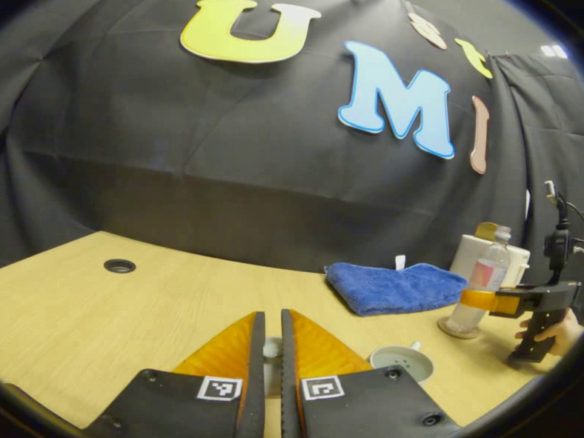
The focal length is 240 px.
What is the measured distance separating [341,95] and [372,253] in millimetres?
447

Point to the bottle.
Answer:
[482,282]

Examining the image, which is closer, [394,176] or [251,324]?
[251,324]

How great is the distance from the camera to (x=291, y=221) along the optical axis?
514 mm

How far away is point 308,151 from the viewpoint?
0.495m

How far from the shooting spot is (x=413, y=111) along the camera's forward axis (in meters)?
0.530

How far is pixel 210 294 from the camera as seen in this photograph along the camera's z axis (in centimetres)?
32.7

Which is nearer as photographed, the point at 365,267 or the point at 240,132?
the point at 240,132

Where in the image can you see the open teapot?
[402,362]

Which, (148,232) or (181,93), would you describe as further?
(148,232)

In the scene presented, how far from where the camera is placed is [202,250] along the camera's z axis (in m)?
0.492

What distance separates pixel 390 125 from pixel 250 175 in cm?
38.0

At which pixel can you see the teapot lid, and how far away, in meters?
(271, 350), 0.098 meters

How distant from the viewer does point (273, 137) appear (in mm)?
474

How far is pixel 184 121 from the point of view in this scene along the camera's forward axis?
42.0 cm

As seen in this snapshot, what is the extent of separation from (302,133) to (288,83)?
0.476ft

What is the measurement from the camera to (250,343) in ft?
0.324

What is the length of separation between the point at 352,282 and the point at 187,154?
0.433 metres

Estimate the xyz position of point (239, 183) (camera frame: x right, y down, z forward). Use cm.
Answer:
(-10.7, -8.3, 47.5)

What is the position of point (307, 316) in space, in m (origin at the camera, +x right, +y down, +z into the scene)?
(0.026, 0.166, 0.330)
